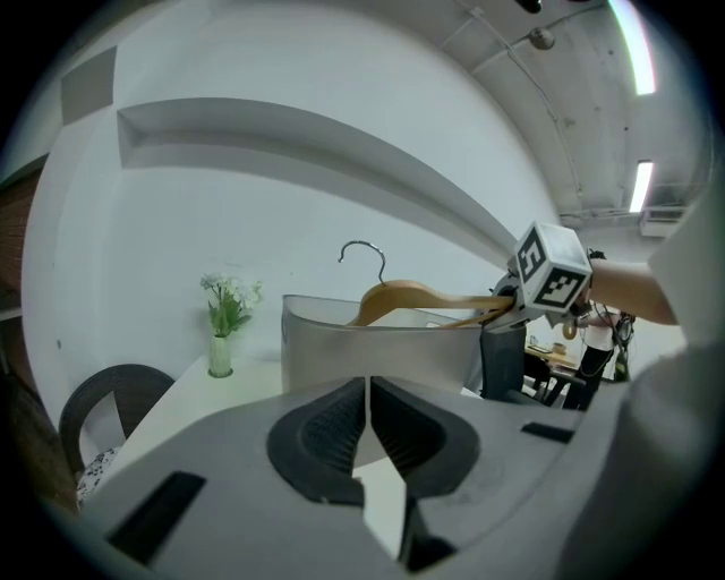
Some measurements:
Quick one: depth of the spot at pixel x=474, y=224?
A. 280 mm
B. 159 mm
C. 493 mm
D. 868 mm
D

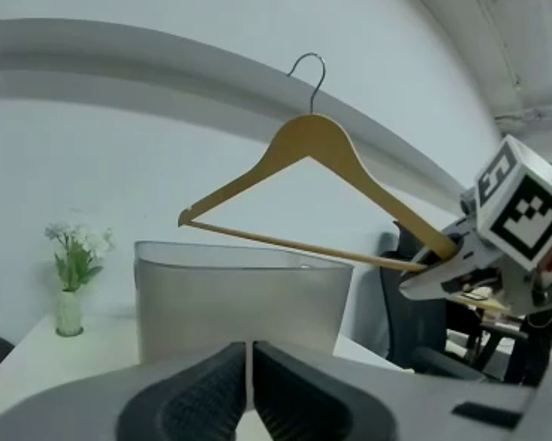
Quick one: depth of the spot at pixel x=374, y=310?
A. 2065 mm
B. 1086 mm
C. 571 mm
B

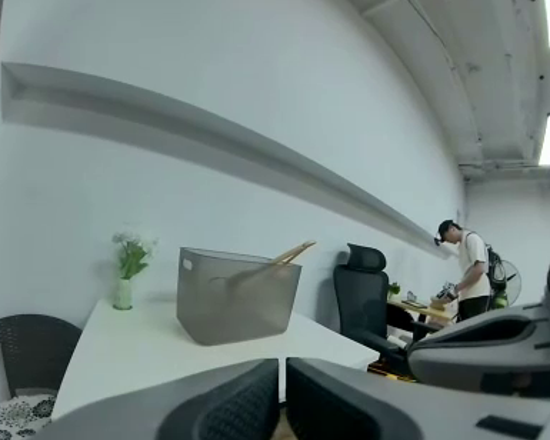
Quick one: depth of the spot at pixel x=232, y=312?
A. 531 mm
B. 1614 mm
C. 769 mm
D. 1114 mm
A

